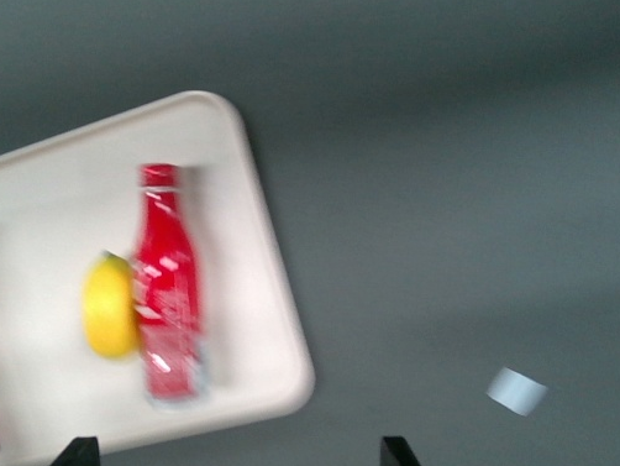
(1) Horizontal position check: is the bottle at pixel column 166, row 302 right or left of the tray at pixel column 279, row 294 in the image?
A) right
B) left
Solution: B
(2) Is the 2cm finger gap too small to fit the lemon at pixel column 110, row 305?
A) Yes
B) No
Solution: A
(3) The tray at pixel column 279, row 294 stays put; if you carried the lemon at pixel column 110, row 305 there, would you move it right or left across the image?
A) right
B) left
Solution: A
